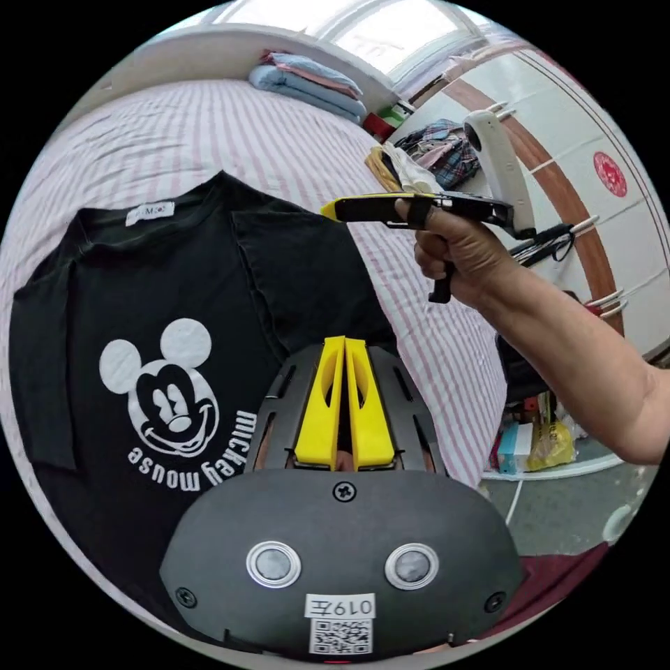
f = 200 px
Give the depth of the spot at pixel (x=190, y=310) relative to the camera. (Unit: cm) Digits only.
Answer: 19
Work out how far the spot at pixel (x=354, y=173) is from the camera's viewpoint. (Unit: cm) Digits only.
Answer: 47
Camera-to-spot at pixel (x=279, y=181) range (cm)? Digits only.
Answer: 31
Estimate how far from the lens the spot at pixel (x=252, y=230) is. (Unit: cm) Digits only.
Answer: 25
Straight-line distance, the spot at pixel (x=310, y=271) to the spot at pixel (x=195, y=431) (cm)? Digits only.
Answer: 25
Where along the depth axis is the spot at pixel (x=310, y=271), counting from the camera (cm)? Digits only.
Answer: 28
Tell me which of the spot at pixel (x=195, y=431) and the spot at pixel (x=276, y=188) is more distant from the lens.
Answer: spot at pixel (x=276, y=188)
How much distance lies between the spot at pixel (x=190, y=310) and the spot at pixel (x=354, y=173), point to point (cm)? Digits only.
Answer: 59
